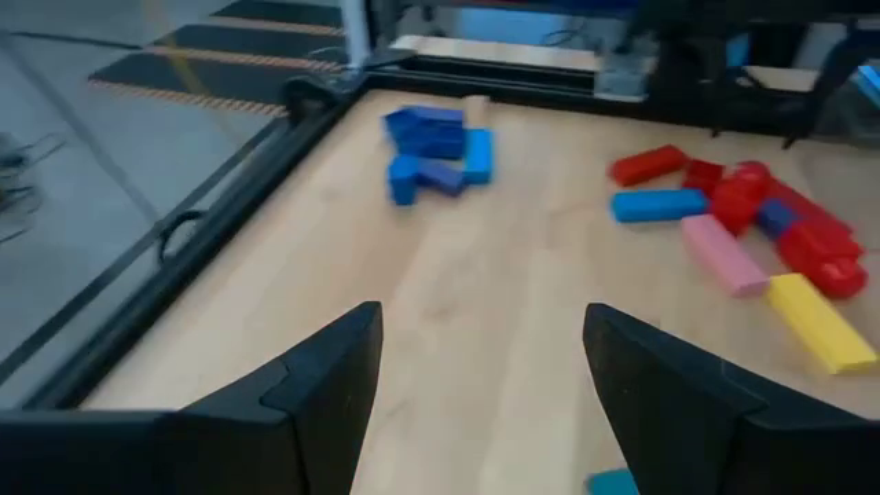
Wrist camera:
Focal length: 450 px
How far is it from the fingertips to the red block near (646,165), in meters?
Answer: 0.367 meters
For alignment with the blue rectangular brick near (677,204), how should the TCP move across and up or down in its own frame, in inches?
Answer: right: 7.3 inches; down: 1.4 inches
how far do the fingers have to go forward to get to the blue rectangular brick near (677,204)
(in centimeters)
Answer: 26.9 centimeters
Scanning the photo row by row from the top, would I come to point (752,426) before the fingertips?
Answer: no
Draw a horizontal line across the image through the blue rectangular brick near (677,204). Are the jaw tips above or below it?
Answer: below
